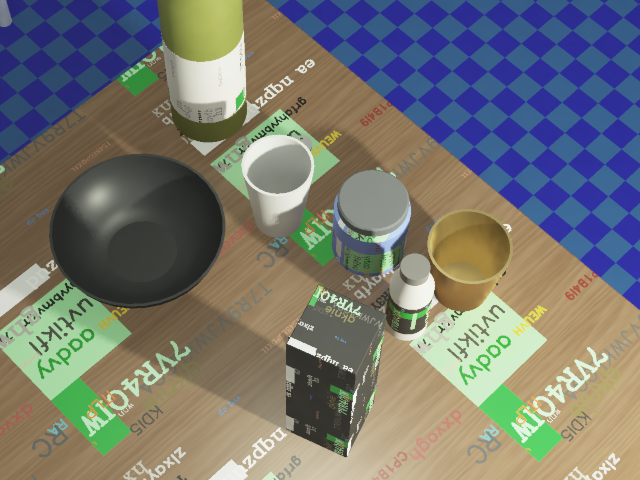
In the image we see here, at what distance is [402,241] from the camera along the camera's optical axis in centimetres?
146.6

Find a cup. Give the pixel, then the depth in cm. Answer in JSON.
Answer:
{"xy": [278, 175], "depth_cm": 151.7}

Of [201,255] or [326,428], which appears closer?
[326,428]

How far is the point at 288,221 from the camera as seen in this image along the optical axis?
4.895 feet

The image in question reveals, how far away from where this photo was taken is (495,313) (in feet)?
4.882

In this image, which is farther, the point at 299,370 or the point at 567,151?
the point at 567,151

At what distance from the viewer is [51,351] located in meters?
1.455

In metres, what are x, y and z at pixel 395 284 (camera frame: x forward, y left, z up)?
(1.394, -0.076, -0.045)

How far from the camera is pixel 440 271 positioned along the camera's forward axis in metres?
1.408

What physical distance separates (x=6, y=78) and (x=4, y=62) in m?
0.038

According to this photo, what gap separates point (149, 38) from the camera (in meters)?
2.658

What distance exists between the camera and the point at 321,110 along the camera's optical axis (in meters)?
1.611

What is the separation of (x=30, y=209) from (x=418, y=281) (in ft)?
1.509

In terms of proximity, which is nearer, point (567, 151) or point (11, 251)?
point (11, 251)

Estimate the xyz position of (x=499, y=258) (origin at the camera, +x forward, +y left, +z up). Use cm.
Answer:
(145.8, -19.0, -2.0)

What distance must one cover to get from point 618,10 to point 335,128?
1.294 meters

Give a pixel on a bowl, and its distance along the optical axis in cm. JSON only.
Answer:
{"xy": [137, 230], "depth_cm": 152.4}

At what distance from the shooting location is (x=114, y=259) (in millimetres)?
1505

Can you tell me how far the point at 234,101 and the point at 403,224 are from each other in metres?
0.249
